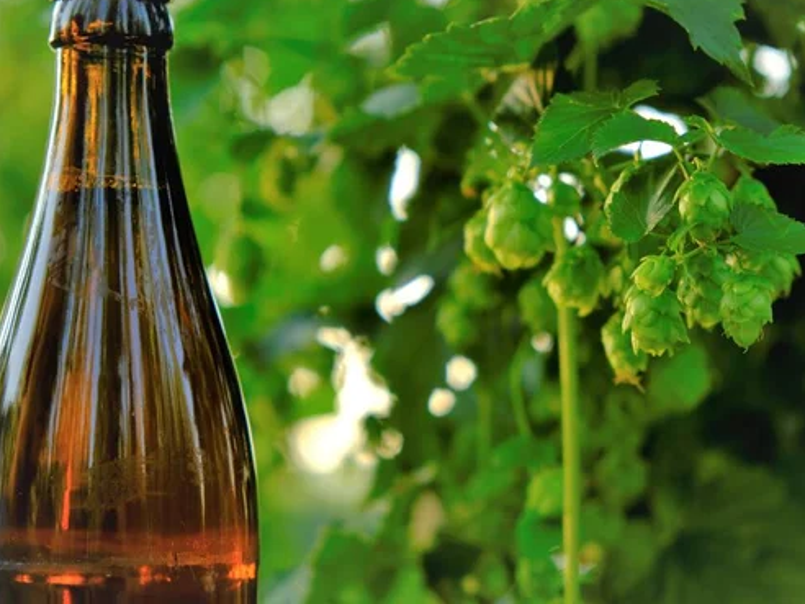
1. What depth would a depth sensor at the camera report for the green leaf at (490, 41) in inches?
The green leaf at (490, 41) sits about 24.2 in away.
